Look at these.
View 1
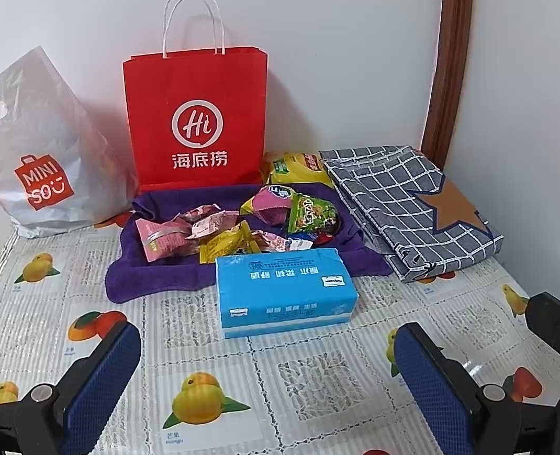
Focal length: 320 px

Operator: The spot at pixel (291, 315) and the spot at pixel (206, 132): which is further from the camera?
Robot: spot at pixel (206, 132)
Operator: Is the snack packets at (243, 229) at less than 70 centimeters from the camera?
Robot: Yes
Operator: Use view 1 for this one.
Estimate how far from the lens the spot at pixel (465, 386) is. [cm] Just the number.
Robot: 7.0
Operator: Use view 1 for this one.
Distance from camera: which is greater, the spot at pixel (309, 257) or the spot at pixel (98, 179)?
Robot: spot at pixel (98, 179)
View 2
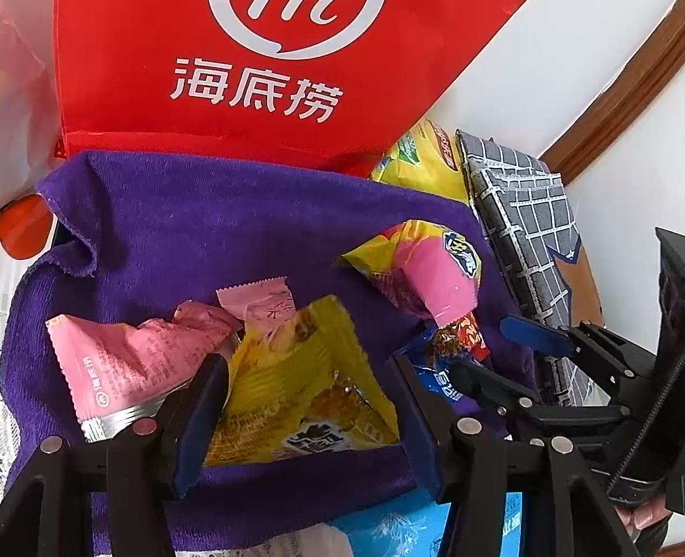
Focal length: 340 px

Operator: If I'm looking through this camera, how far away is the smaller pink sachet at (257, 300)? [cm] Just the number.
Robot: 17.2
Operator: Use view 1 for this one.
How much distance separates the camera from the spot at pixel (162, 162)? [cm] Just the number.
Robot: 52.2
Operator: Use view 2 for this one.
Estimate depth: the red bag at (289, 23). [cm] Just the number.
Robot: 12.6
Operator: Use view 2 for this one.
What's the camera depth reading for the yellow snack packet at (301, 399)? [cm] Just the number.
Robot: 9.9
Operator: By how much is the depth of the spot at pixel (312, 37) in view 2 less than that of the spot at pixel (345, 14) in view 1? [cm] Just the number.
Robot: 42.0
